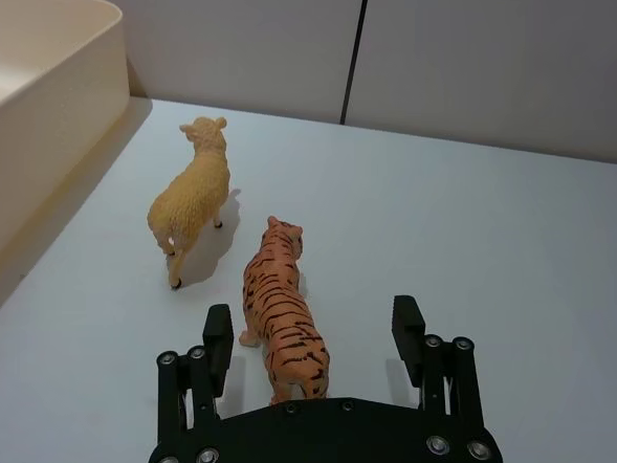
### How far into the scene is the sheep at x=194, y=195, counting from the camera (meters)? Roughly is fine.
Around 0.22 m.

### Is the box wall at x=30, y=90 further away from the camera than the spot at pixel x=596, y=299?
No.

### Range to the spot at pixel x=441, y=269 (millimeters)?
Around 276 mm.

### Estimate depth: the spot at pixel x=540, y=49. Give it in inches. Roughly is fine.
Around 13 in.

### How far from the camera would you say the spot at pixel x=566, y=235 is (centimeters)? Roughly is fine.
Around 32 cm.

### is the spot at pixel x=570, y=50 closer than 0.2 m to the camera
No.

